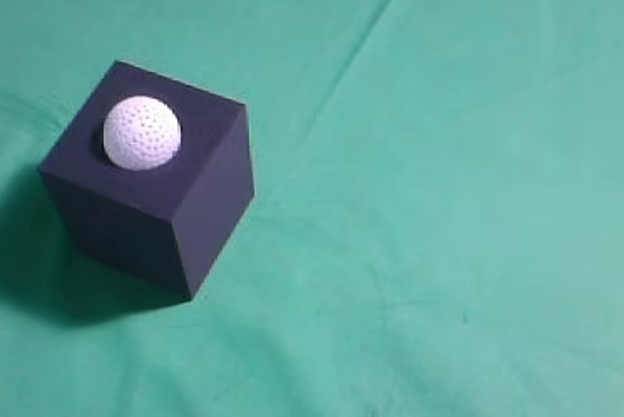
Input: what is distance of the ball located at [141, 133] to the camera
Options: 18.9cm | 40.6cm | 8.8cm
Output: 40.6cm
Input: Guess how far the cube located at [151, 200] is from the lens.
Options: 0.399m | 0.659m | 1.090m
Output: 0.399m
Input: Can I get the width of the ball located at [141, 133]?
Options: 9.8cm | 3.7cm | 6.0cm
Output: 3.7cm
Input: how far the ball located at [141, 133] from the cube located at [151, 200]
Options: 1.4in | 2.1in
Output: 1.4in
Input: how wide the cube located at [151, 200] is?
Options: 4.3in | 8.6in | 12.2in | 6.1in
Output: 4.3in
